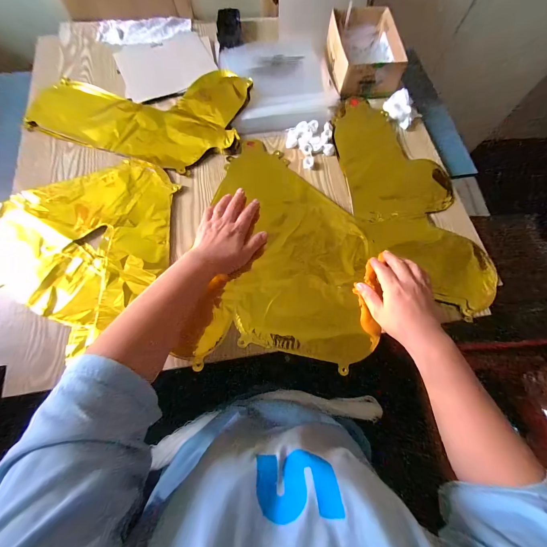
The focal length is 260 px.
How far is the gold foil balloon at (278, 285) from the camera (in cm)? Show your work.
Opposite edges: (257, 140), (257, 346)
Physical size ≈ 34.6 cm
Size in the image = 346 − 140 = 206 px
Distance from the camera = focal length × physical size ÷ size in the image = 260 × 34.6 ÷ 206 = 43.7 cm
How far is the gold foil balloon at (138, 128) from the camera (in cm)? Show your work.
Opposite edges: (24, 120), (245, 105)
Physical size ≈ 43.5 cm
Size in the image = √((245 − 24)² + (120 − 105)²) = 222 px
Distance from the camera = focal length × physical size ÷ size in the image = 260 × 43.5 ÷ 222 = 50.9 cm
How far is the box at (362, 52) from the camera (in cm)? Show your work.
Opposite edges: (366, 6), (366, 97)
Physical size ≈ 20.3 cm
Size in the image = 97 − 6 = 91 px
Distance from the camera = focal length × physical size ÷ size in the image = 260 × 20.3 ÷ 91 = 58.0 cm
